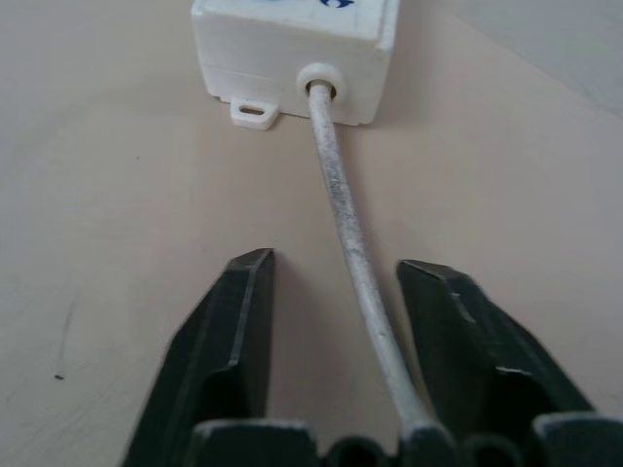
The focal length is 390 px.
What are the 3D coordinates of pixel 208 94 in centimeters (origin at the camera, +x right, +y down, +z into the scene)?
(-3.3, -4.6, 12.8)

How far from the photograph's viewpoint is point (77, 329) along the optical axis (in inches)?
3.73

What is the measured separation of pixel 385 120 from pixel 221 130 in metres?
0.05

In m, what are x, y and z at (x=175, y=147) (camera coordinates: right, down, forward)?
(-0.041, -0.027, 0.119)

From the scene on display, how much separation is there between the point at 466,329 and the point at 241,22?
91 mm

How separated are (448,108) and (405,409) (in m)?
0.10

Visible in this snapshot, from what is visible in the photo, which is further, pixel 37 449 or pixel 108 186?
pixel 108 186

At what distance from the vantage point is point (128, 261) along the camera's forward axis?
0.10 metres

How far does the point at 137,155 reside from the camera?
0.384 feet

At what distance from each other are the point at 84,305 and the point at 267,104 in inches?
3.04

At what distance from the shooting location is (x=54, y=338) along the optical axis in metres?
0.09

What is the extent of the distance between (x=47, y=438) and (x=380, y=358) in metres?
0.08

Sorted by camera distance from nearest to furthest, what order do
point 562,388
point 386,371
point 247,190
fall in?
point 562,388, point 386,371, point 247,190

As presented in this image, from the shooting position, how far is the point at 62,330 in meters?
0.09

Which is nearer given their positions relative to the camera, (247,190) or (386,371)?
(386,371)

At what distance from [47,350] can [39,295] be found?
0.01 m

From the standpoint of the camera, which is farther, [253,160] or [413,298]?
[253,160]

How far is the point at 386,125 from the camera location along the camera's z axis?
0.414 ft

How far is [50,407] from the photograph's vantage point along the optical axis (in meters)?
0.09

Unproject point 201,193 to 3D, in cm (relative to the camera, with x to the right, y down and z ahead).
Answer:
(-3.1, -1.2, 11.3)

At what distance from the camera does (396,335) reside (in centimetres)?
8.9

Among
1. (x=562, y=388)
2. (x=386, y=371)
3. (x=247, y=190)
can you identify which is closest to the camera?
(x=562, y=388)

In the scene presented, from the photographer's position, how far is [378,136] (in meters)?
0.12
